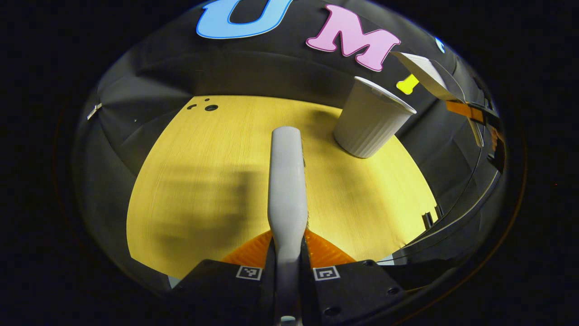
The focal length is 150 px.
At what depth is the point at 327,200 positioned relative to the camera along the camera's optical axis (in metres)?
0.315

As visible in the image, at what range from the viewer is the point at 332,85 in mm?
570

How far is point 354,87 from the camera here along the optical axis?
0.334 metres

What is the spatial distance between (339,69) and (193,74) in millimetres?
644

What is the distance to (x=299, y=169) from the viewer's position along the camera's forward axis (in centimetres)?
12.8

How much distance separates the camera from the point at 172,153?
30.0cm

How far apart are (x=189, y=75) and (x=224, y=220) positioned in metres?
0.663

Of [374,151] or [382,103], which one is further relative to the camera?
[374,151]

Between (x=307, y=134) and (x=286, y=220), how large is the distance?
408 mm

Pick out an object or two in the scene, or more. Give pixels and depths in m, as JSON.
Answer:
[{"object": "broom", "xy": [287, 181], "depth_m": 0.121}]

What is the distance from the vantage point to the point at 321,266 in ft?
0.242

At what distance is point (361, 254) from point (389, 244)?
10.4 cm

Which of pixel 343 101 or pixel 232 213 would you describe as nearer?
pixel 232 213

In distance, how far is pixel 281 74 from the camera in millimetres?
502

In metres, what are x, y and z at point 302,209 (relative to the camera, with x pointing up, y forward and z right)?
(-0.040, 0.111, 0.011)

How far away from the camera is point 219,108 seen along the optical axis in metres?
0.480

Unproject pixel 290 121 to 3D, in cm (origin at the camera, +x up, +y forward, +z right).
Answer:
(18.4, 50.8, 0.5)
